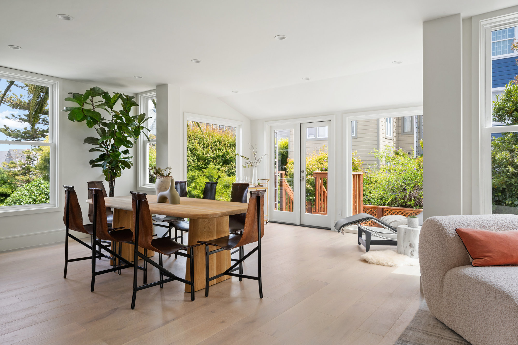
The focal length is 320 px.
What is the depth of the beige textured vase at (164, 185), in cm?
352.7
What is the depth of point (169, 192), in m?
3.449
